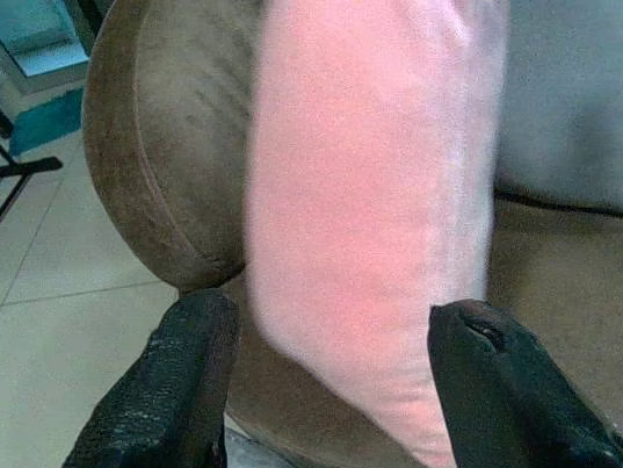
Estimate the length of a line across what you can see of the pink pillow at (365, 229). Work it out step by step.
Actual size ≈ 18.7 cm
Endpoints: (248, 220), (488, 239)
Size in the image = √((488 − 248)² + (239 − 220)²) = 241 px
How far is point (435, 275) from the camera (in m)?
0.320
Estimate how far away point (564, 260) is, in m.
0.533
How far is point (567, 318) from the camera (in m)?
0.495
